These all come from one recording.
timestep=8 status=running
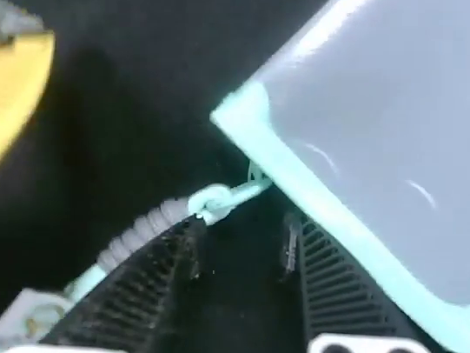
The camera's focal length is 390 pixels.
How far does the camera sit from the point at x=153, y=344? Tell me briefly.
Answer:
Maybe 8.3 centimetres.
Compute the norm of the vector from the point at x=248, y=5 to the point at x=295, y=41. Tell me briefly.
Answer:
About 2.1 centimetres apart.
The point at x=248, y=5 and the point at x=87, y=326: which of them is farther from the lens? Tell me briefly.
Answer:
The point at x=248, y=5.
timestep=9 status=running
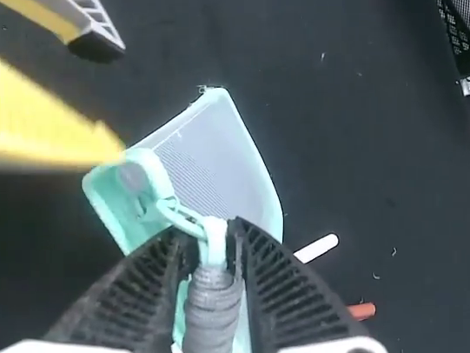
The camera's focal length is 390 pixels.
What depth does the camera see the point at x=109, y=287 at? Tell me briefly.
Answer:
Its depth is about 9.5 centimetres.
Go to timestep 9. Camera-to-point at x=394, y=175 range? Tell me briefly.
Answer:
About 40.6 centimetres from the camera.
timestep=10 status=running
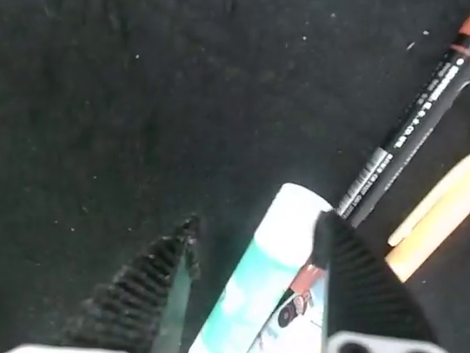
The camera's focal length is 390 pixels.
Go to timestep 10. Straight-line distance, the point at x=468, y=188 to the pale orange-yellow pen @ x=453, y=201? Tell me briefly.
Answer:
That's roughly 0.7 centimetres.
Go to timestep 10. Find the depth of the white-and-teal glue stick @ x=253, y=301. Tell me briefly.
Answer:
14.0 centimetres.
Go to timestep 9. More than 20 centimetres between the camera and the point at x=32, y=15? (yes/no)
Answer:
no
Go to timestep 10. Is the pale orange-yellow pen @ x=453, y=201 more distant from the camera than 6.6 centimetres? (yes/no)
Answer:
yes
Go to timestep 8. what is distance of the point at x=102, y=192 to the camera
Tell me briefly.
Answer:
It's about 14.7 centimetres away.
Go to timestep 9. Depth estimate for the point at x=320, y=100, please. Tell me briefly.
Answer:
About 38.7 centimetres from the camera.
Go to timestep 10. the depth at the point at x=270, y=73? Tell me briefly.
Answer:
The camera is 12.5 centimetres from the point at x=270, y=73.
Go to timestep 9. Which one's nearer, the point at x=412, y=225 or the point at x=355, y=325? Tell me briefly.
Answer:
That would be the point at x=355, y=325.
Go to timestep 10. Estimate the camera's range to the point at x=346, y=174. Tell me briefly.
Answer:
Approximately 13.7 centimetres.
